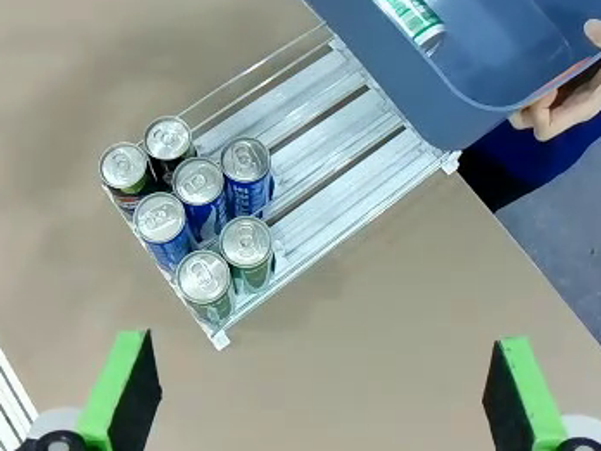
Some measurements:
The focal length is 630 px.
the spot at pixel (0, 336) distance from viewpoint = 689 mm
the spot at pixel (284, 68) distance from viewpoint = 818 mm
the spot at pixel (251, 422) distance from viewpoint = 680 mm
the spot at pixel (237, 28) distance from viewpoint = 836 mm
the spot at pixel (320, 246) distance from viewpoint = 740 mm
